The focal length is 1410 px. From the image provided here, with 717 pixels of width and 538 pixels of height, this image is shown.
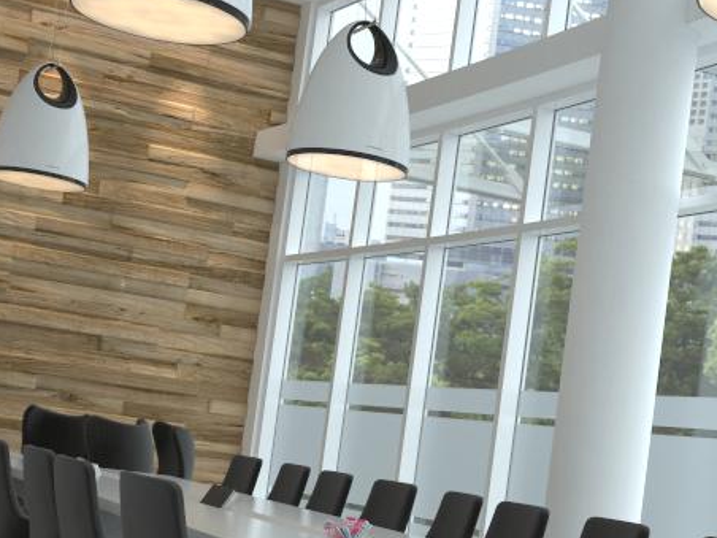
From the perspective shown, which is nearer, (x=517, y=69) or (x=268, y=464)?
(x=517, y=69)

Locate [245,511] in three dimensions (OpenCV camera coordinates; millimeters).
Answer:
(-608, 1300, 7477)

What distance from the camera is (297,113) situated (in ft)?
32.5

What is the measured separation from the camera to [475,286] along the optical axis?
12760mm

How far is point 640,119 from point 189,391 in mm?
7695

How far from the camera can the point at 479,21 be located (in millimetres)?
13557

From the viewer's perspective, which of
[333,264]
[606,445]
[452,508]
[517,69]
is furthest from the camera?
[333,264]

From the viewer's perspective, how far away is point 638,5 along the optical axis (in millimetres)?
9701

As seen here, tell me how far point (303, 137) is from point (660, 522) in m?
3.67

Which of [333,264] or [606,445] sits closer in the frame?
[606,445]

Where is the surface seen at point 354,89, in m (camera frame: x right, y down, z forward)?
(-0.02, -1.21, 9.69)

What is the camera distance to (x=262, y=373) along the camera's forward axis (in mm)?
15935

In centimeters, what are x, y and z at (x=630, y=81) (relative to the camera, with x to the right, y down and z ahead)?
(185, -126, 963)

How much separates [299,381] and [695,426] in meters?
6.67

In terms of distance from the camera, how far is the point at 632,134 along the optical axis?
9.56m

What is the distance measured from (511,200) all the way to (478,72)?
115cm

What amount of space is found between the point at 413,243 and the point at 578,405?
445 cm

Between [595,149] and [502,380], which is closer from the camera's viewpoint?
[595,149]

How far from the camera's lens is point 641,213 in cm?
948

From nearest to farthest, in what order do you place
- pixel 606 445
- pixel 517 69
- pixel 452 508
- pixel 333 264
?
pixel 452 508 → pixel 606 445 → pixel 517 69 → pixel 333 264

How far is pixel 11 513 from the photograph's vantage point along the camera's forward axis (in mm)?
6498

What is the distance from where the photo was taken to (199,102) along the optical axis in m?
16.1

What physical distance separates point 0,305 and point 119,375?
4.84 ft
